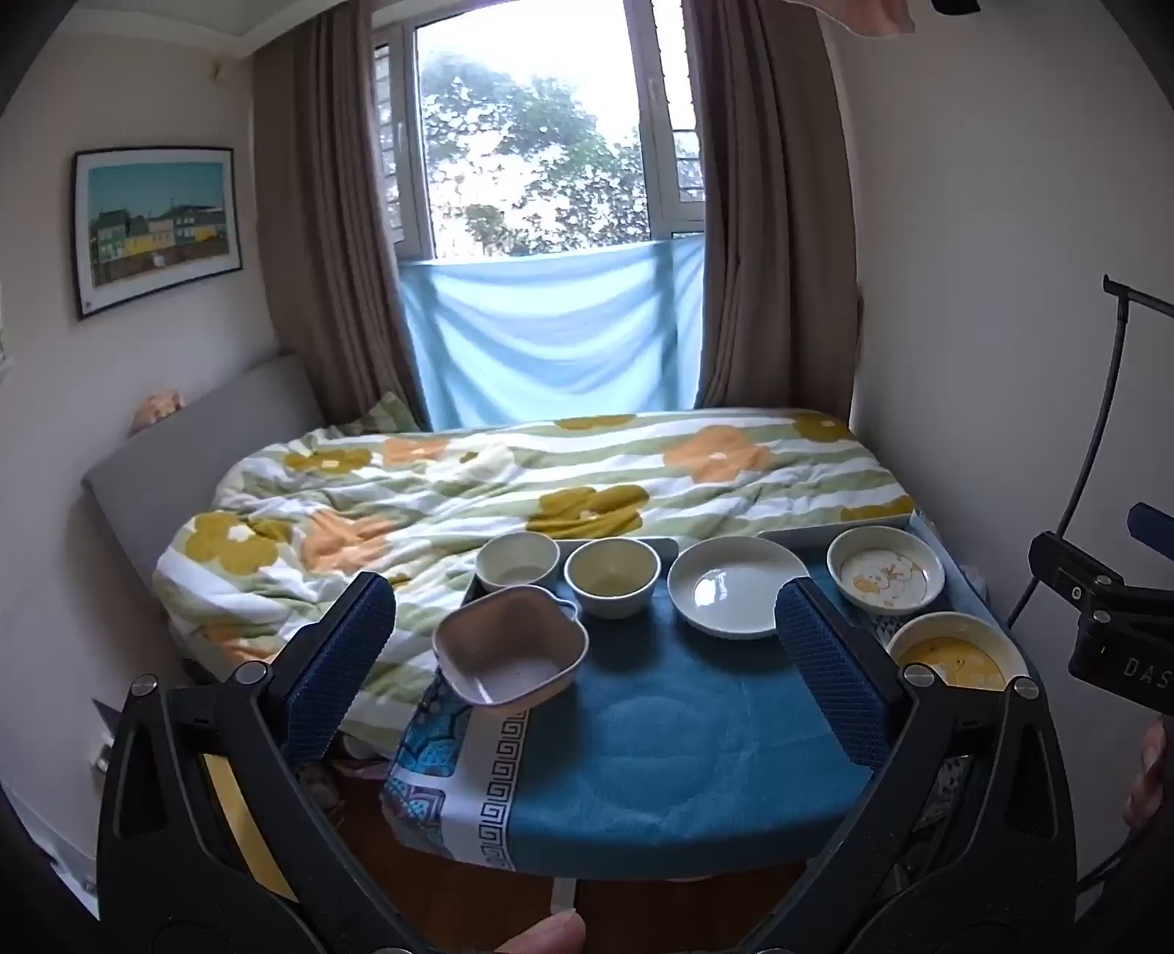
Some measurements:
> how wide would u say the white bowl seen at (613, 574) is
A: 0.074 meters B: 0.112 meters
B
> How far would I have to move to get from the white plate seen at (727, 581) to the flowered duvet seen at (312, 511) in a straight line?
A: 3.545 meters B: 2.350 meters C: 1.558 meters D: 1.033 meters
D
